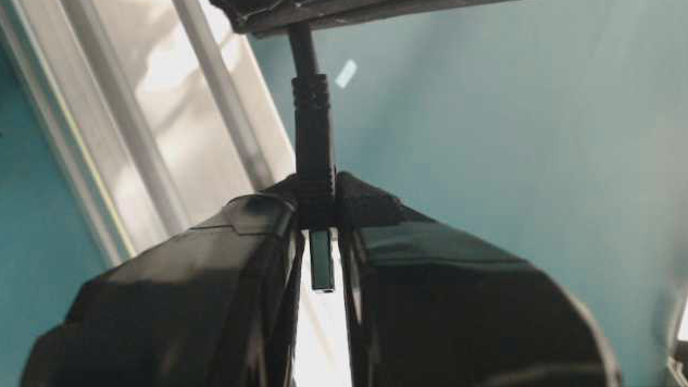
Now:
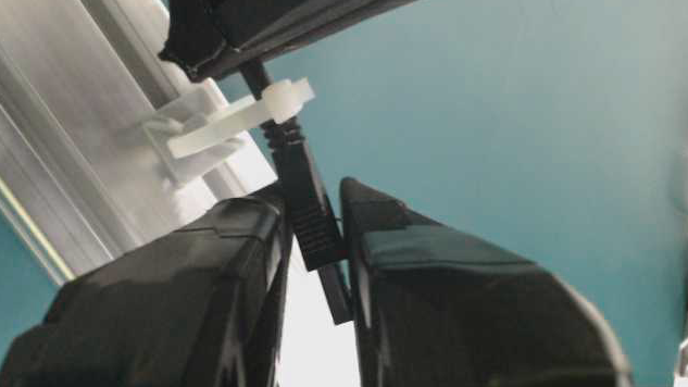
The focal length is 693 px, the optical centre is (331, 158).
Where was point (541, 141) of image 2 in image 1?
[554, 258]
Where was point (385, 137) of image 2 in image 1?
hidden
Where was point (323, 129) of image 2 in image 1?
hidden
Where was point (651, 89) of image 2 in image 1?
[653, 222]
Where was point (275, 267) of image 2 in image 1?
on the gripper
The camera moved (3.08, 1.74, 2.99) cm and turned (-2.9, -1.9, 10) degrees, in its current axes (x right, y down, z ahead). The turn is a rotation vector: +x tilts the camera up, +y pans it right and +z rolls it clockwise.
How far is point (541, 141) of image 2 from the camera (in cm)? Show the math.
Same point in image 1: (554, 258)
Lens distortion: small
Corrected for the turn = (554, 258) rotated by (2.9, 1.9, -10) degrees = (590, 181)
Parallax in x = 590 - 541 = 49 px
Pixels from centre = 590 - 331 = 259 px
Depth = (focal length × move right - pixels from centre × move ahead) / parallax = (693 × 3.08 - 259 × 2.99) / 49 = (2134.44 - 774.41) / 49 = 1360.03 / 49 = 27.8 cm
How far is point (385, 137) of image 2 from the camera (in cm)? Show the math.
Same point in image 1: hidden, so can't triangulate
Estimated depth ≈ 24.0 cm
